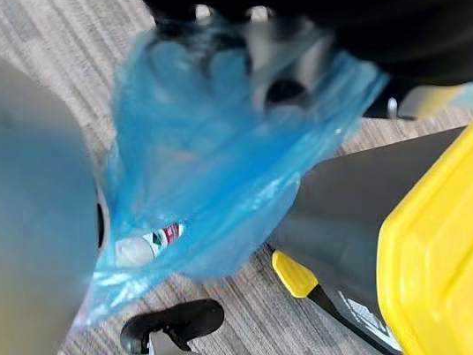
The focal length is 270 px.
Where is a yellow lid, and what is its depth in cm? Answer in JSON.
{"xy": [295, 275], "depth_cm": 58.6}
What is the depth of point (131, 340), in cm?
47.9
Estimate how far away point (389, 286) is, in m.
0.245
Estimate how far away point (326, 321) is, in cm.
67.1
